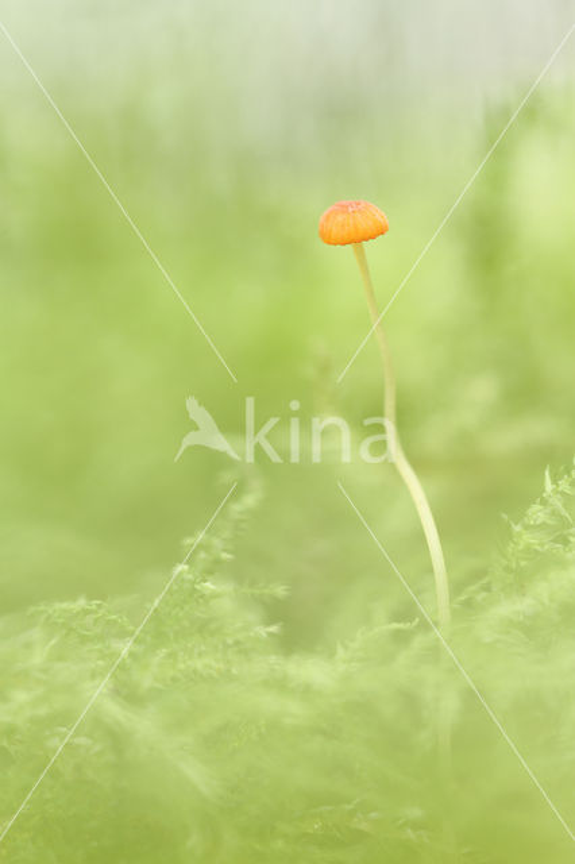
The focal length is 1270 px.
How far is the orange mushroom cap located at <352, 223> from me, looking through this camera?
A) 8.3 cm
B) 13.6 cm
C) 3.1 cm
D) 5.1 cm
B
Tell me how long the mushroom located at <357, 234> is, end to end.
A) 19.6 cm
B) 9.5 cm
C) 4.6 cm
C
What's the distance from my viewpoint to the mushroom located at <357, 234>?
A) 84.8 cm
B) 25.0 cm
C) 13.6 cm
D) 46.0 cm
C
